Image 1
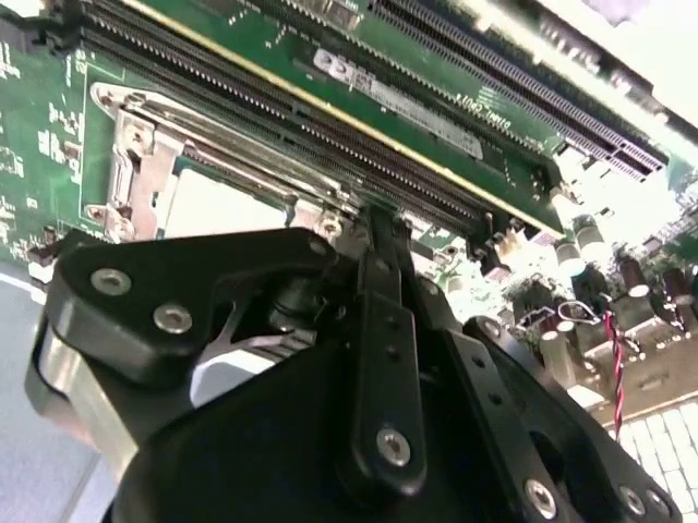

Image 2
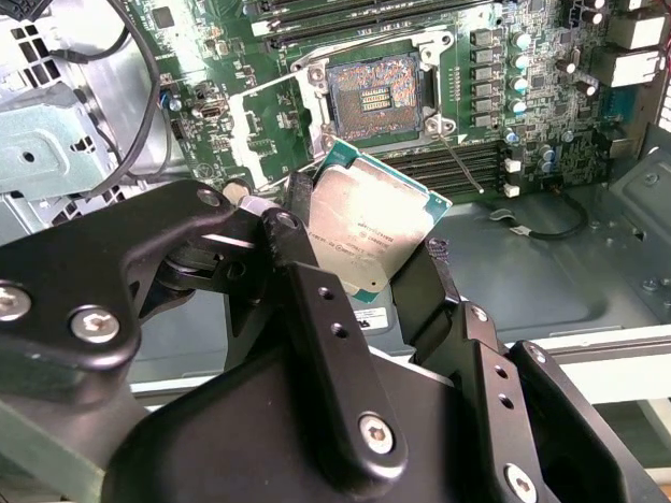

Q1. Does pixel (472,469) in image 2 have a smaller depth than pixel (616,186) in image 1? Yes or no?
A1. Yes

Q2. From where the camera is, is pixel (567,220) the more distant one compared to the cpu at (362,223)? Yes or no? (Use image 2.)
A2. Yes

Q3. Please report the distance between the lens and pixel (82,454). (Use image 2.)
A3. 5.6 centimetres

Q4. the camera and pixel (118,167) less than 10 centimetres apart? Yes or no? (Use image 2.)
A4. No

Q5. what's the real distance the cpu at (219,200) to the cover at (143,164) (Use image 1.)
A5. 2.7 centimetres

